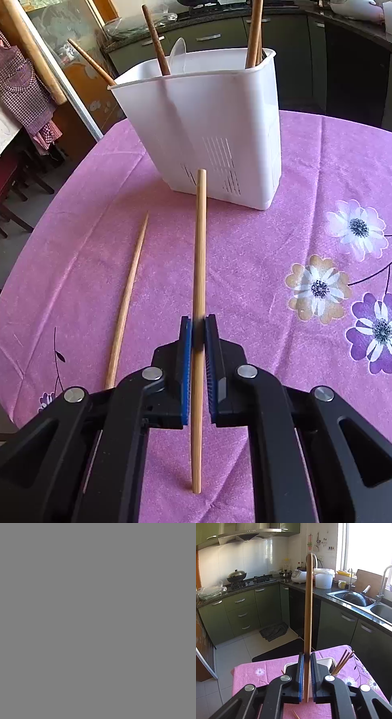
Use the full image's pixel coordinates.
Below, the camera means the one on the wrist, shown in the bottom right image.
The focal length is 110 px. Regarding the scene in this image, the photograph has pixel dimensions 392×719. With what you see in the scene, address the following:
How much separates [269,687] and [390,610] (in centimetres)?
118.5

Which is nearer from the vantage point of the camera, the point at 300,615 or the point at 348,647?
the point at 348,647

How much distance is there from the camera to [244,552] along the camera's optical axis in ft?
5.252

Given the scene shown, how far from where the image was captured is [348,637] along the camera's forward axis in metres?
0.870

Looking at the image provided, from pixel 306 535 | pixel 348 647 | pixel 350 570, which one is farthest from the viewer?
pixel 306 535

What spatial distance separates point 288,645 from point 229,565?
5.446 ft

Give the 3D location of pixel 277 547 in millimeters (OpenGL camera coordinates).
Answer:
(-355, 1415, -1873)

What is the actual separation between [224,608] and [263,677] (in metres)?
1.331

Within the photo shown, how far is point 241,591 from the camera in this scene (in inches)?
55.20

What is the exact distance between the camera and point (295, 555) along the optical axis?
1.854 metres

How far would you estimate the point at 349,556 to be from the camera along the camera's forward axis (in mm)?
1252

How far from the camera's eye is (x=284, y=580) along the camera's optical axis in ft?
5.458

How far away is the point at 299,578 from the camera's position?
138.0 centimetres

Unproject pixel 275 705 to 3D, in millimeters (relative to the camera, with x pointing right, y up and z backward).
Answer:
(-12, -48, -53)

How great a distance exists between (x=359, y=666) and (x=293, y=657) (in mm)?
320

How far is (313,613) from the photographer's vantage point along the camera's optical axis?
1186 millimetres

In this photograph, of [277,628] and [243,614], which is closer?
[243,614]
